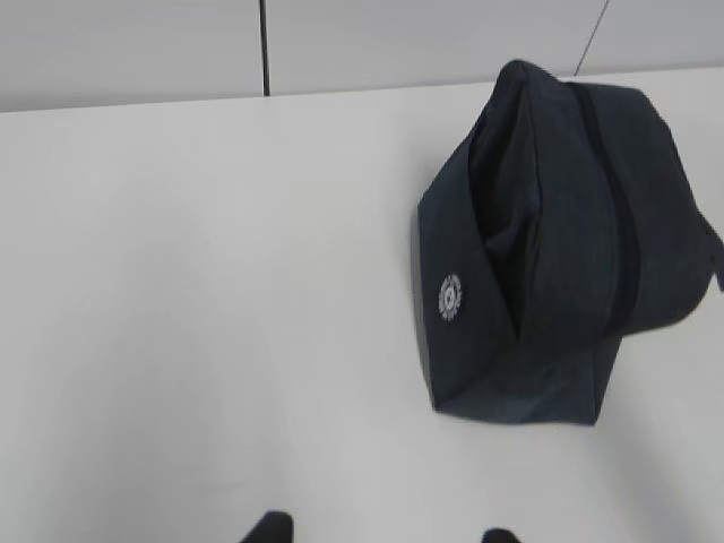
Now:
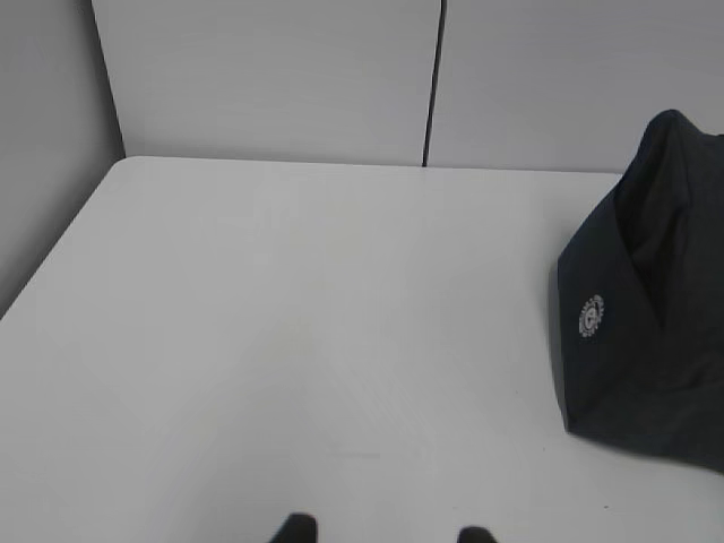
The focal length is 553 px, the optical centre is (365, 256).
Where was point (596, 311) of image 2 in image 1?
[455, 293]
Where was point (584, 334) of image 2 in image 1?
[444, 315]
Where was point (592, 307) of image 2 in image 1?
[450, 286]
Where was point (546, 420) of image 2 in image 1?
[415, 400]
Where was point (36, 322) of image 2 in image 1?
out of view
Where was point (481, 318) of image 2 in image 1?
[345, 294]
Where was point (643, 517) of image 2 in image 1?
[506, 483]
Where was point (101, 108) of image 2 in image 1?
out of view
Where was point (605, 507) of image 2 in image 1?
[472, 481]
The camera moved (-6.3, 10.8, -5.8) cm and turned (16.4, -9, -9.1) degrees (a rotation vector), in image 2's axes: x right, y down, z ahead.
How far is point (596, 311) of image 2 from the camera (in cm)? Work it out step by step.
In image 1: (455, 293)
Lens distortion: small
With the camera's turn undone = (455, 293) rotated by (-16.4, 9, 9.1) degrees = (536, 488)
Disparity in y = 488 - 311 = 177 px
Pixels from centre = 488 - 256 = 232 px
Depth = (focal length * move down - pixels from centre * move ahead) / disparity = (553 * 10.8 - 232 * (-5.8)) / 177 = (5972.4 - (-1345.6)) / 177 = 7318 / 177 = 41.3 cm
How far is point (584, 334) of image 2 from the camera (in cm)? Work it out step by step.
In image 1: (444, 315)
Lens distortion: small
With the camera's turn undone = (444, 315) rotated by (-16.4, 9, 9.1) degrees = (521, 511)
Disparity in y = 511 - 334 = 177 px
Pixels from centre = 511 - 256 = 255 px
Depth = (focal length * move down - pixels from centre * move ahead) / disparity = (553 * 10.8 - 255 * (-5.8)) / 177 = (5972.4 - (-1479)) / 177 = 7451.4 / 177 = 42.1 cm
